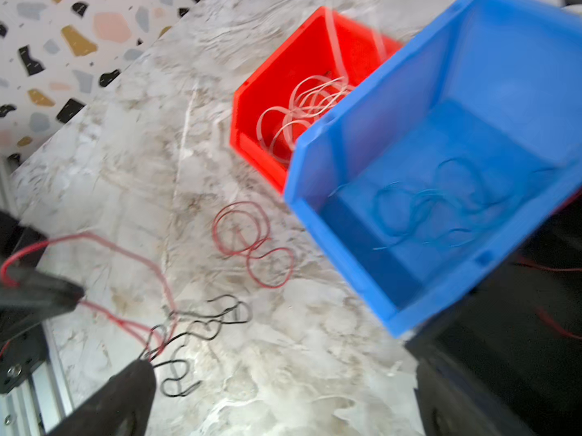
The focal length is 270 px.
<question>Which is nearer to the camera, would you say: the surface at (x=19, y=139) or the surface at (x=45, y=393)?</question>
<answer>The surface at (x=45, y=393)</answer>
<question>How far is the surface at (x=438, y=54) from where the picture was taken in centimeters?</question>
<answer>Approximately 25.2 centimeters</answer>
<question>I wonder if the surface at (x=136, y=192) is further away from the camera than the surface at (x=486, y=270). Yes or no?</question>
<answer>Yes</answer>
